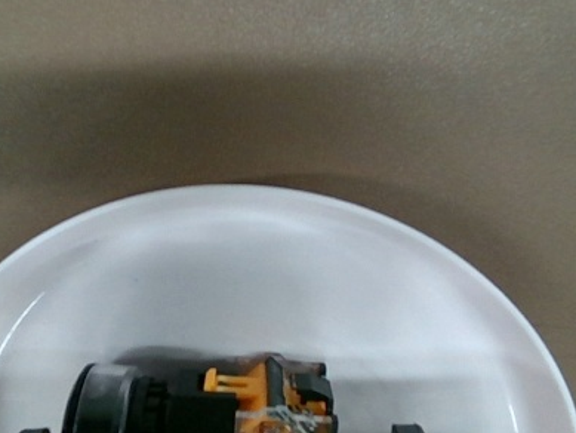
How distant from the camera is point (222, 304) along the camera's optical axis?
0.156 metres

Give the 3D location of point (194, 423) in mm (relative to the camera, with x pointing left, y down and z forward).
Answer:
(23, 51, 139)

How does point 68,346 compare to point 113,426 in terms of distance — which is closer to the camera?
point 113,426

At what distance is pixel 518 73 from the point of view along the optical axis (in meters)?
0.145

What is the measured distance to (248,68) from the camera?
14.5cm

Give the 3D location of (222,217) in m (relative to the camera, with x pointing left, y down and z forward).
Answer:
(0.017, 0.000, 0.146)

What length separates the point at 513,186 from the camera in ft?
0.499

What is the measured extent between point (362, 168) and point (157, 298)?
65 millimetres

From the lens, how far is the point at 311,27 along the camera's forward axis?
14.2cm

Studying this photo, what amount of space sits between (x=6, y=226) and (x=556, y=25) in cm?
15.1

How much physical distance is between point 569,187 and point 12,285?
147 millimetres

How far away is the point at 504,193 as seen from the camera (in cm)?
15.3

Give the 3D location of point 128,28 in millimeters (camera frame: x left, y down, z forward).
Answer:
(40, -47, 142)

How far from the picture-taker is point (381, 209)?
0.154 metres

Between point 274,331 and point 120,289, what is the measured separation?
4.4cm

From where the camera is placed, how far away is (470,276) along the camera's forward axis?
0.477 ft

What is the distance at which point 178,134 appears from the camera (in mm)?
149

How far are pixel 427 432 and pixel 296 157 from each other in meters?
0.088

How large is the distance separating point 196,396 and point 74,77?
0.087 metres
